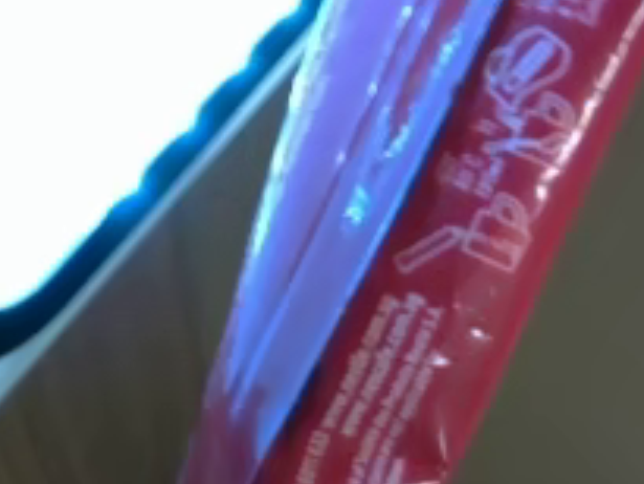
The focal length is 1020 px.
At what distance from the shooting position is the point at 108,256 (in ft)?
0.354

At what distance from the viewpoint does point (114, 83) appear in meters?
0.096

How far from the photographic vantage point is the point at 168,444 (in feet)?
1.450

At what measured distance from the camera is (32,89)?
85mm

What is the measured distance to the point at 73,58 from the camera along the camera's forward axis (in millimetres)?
88

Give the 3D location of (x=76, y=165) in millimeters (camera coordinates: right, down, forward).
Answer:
(-23, -7, 95)

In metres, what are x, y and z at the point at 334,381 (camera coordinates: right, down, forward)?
(0.001, 0.010, 0.072)

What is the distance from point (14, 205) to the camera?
0.089 metres

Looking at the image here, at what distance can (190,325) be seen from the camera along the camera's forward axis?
1.402 ft

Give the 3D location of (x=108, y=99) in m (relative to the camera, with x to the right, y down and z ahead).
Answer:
(-0.020, -0.013, 0.096)

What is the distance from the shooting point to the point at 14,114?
0.084 m

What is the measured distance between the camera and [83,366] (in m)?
0.314
